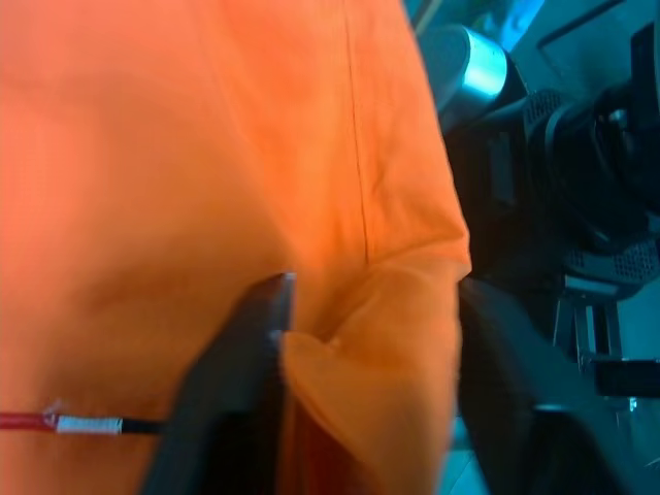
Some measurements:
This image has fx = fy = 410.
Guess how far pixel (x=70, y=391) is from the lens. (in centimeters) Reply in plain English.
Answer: The range from the camera to pixel (x=70, y=391) is 8.1 cm.
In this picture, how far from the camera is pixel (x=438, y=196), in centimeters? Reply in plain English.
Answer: The camera sees pixel (x=438, y=196) at a depth of 10.9 cm.
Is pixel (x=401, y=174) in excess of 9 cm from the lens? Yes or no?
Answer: Yes
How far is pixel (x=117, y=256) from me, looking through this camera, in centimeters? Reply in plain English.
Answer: In camera coordinates, pixel (x=117, y=256) has a depth of 8.8 cm.
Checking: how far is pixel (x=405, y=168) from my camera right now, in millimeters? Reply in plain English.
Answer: From the viewpoint of this photo, pixel (x=405, y=168) is 113 mm away.
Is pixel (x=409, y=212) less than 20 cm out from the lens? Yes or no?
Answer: Yes
